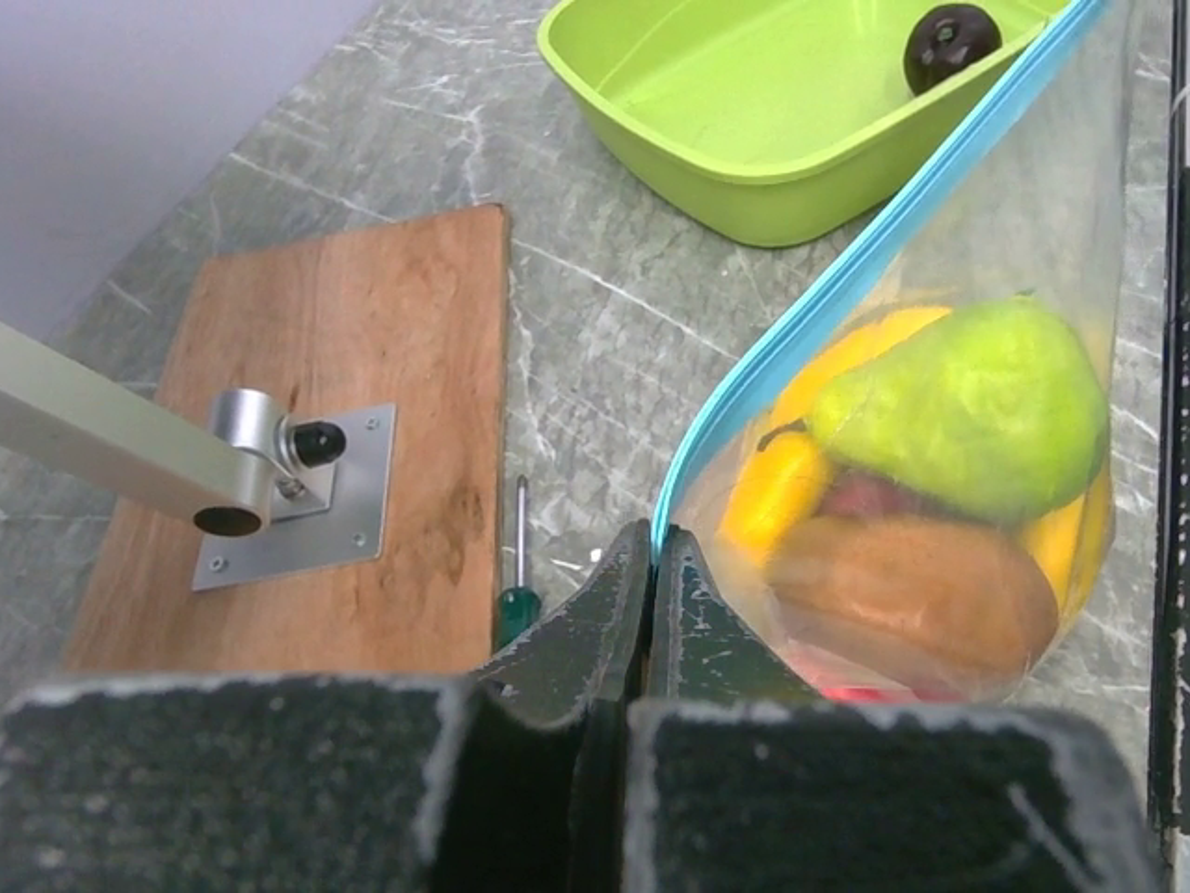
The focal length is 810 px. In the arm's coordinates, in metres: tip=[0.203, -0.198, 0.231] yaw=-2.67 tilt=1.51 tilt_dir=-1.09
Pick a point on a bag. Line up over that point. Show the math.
Bag: at (887, 488)
Spot straight below the gripper: (768, 802)
Gap right in the picture ≈ 0.050 m
Gap up in the picture ≈ 0.056 m
Picture right, in the arm's axes = (cos(yaw), sin(yaw)) = (cos(-2.67), sin(-2.67)) = (-0.891, -0.454)
Picture up, in the arm's axes = (-sin(yaw), cos(yaw)) = (0.454, -0.891)
Move = gap right × picture right + gap up × picture up = 0.050 × (-0.891, -0.454) + 0.056 × (0.454, -0.891) = (-0.019, -0.073) m
Goal = tip + move = (0.203, -0.198) + (-0.019, -0.073) = (0.184, -0.271) m
Distance to move = √((-0.019)² + (-0.073)²) = 0.075 m
Lined up before the move (within 0.02 m)? 0.075 ≥ 0.02, so no
